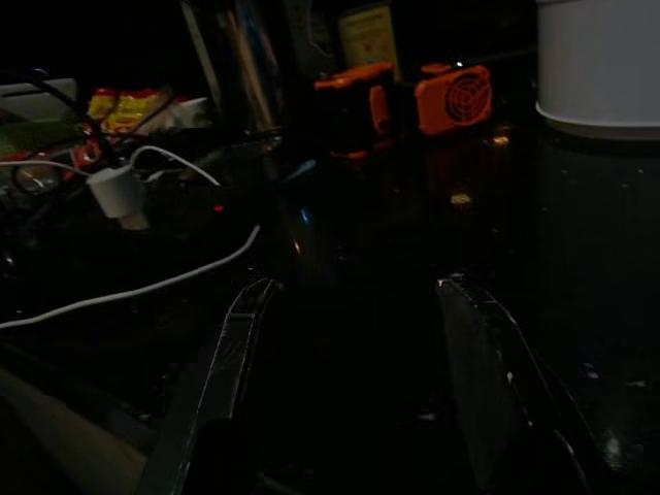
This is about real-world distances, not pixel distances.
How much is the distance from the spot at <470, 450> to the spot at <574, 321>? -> Looks like 11.7 cm.
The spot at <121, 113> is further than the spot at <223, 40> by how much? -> The spot at <121, 113> is farther by 24.3 cm.
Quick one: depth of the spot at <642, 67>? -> Its depth is about 29.0 cm.
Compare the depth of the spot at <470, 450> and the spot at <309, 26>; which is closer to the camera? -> the spot at <470, 450>
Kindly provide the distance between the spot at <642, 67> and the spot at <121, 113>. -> It's about 69.7 cm.
